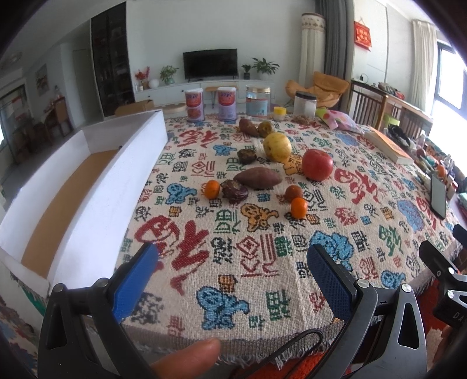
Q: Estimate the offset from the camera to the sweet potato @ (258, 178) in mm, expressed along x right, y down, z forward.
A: (48, -26, 312)
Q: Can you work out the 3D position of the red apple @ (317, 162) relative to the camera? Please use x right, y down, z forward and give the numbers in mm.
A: (168, -60, 322)
